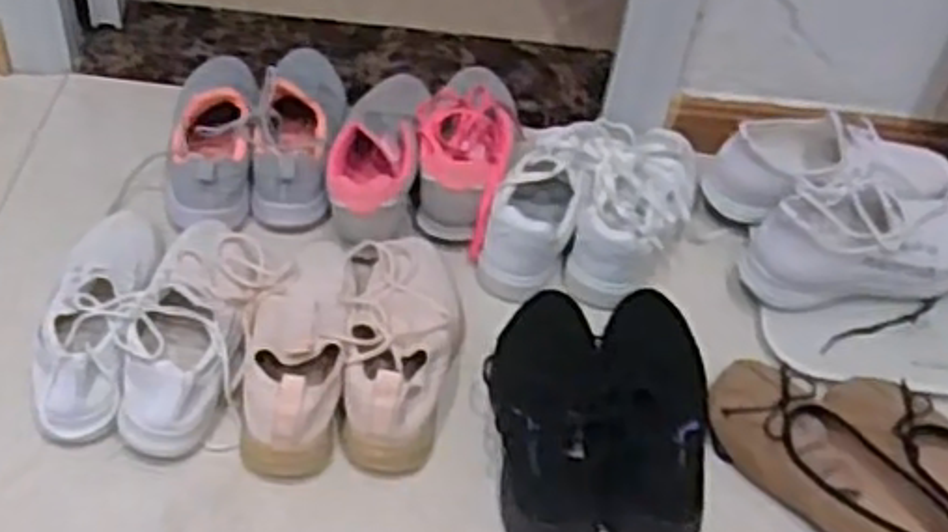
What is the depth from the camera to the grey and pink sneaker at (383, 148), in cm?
117.2
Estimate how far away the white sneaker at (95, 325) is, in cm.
101.8
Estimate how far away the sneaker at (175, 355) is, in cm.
99.7
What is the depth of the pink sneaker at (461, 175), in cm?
118.0
